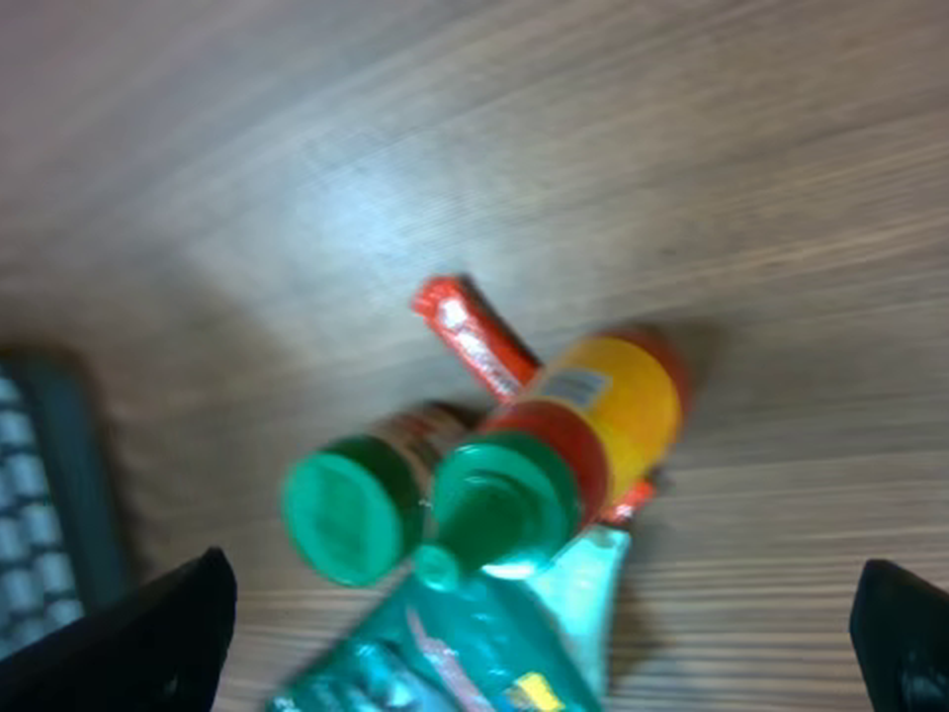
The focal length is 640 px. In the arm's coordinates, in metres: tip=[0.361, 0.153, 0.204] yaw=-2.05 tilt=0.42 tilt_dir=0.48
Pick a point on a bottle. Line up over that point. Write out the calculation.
Bottle: pixel (564, 447)
Spot straight below the gripper: (709, 346)
Offset right in the image: about -0.025 m
Offset up in the image: about -0.008 m
Image right, in the arm's axes = (cos(yaw), sin(yaw)) = (cos(-2.05), sin(-2.05)) = (-0.461, -0.887)
Image up, in the arm's axes = (-sin(yaw), cos(yaw)) = (0.887, -0.461)
Move = offset right * image right + offset up * image up = -0.025 * (-0.461, -0.887) + (-0.008) * (0.887, -0.461) = (0.004, 0.026) m
New position = tip + move = (0.361, 0.153) + (0.004, 0.026) = (0.365, 0.179) m
Distance to move = sqrt(0.004^2 + 0.026^2) = 0.026 m
Lined up to begin with (within 0.02 m)? 0.026 >= 0.02, so no
